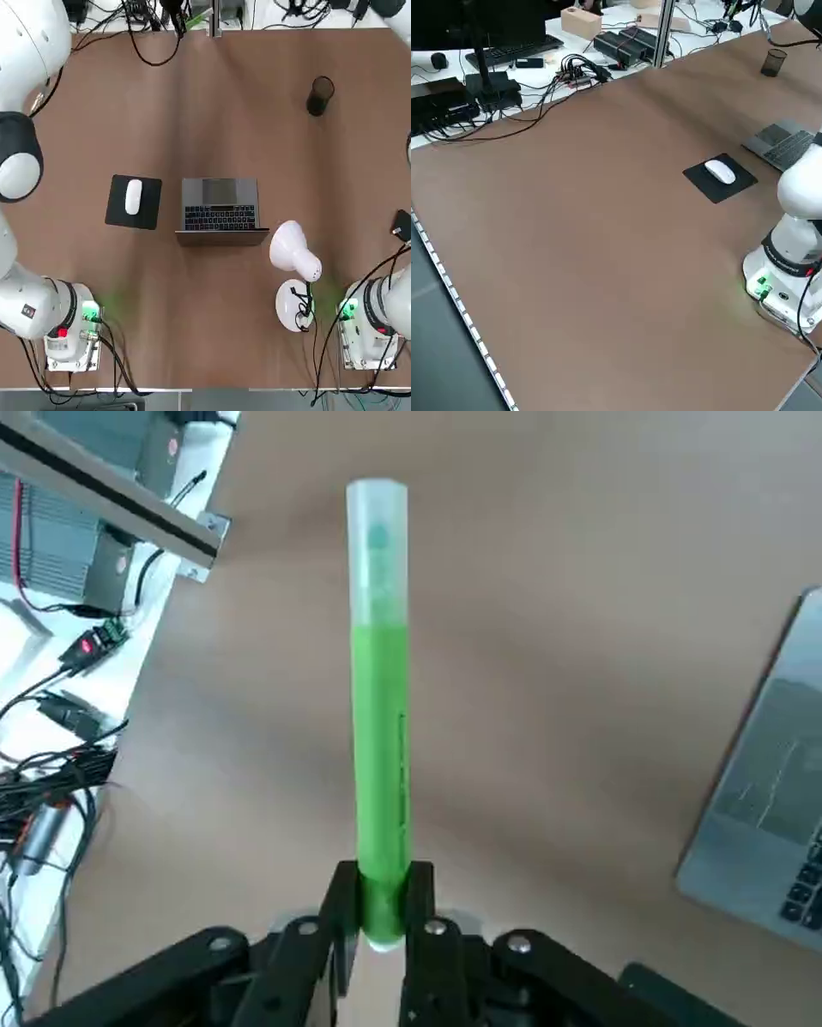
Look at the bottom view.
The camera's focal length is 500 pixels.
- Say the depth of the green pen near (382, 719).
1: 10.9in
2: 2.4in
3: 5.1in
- 3
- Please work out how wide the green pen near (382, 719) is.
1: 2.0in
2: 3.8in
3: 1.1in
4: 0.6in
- 4
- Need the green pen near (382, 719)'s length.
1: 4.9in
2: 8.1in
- 1
